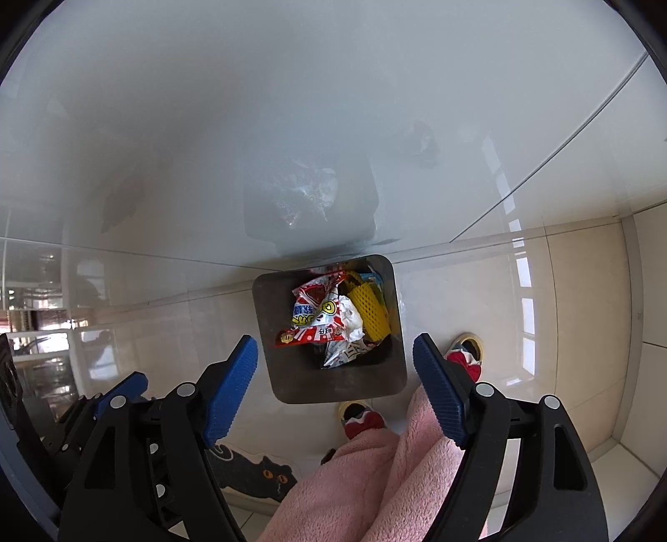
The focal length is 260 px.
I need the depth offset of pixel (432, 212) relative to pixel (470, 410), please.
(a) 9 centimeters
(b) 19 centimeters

b

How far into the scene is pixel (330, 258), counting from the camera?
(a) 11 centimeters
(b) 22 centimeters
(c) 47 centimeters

c

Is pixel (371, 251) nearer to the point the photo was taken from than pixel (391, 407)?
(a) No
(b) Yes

b

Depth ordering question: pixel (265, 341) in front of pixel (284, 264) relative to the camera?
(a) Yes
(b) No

a

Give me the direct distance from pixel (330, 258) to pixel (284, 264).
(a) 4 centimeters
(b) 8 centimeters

b

